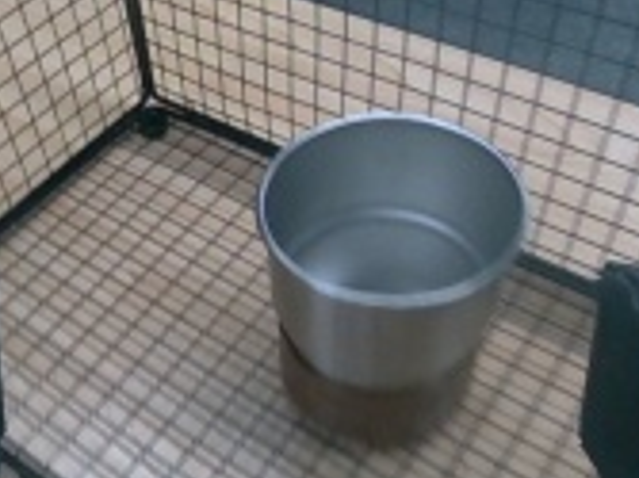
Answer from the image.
Pick the nearer of the spot at (x=189, y=200) and the spot at (x=353, y=437). -> The spot at (x=353, y=437).
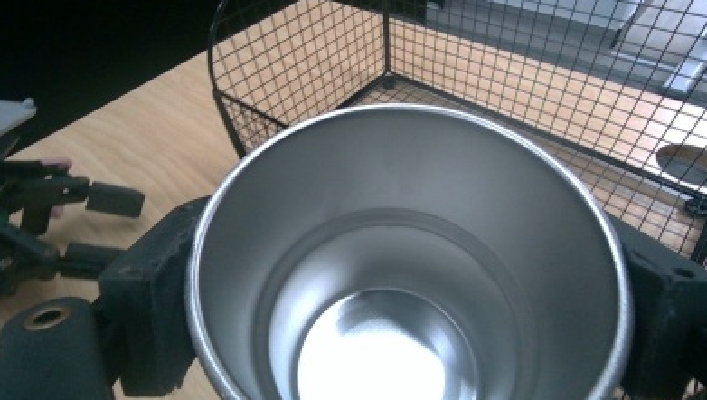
Pick the nearer of the spot at (x=677, y=306) and the spot at (x=577, y=93). -> The spot at (x=677, y=306).
